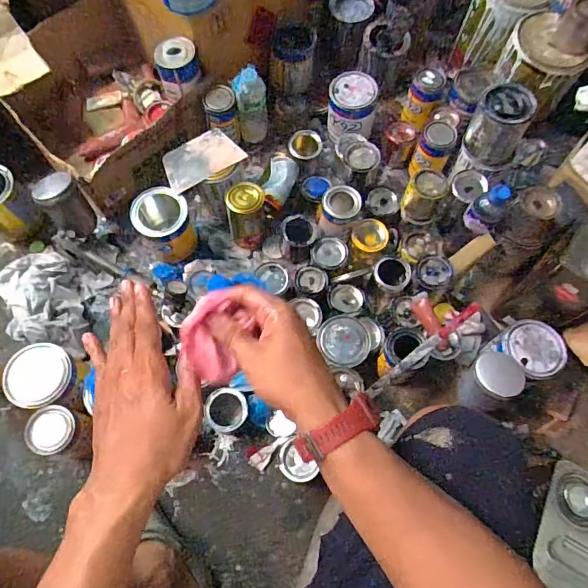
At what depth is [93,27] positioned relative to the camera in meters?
1.045

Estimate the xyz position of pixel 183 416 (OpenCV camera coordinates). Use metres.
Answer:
(-0.091, 0.101, 0.365)

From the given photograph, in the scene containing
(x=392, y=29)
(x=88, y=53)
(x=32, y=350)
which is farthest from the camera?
(x=88, y=53)

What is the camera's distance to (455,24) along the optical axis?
3.892 feet

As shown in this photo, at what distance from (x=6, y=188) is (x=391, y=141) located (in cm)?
79.1

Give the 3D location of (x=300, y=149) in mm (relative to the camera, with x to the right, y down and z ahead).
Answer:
(15, -319, 992)

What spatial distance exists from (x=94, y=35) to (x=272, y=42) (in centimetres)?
42.2

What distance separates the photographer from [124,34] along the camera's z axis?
1.095 metres

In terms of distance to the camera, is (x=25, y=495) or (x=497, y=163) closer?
(x=25, y=495)

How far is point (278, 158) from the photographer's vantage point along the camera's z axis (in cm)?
96.4

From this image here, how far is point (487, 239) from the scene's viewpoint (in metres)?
0.822

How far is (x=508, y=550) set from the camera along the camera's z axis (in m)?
0.326

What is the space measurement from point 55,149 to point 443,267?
0.859m

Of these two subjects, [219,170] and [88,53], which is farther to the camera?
[88,53]

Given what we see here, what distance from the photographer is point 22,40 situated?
36.49 inches

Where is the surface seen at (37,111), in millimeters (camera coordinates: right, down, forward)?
(-532, -379, 928)

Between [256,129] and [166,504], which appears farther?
[256,129]

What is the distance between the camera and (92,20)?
1.038m

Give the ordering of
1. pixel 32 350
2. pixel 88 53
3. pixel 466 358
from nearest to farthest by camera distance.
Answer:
pixel 32 350 < pixel 466 358 < pixel 88 53

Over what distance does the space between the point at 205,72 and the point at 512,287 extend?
775mm

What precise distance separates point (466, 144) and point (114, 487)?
859 millimetres

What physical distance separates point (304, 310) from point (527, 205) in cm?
43.9

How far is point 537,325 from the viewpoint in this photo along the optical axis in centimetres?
75.3
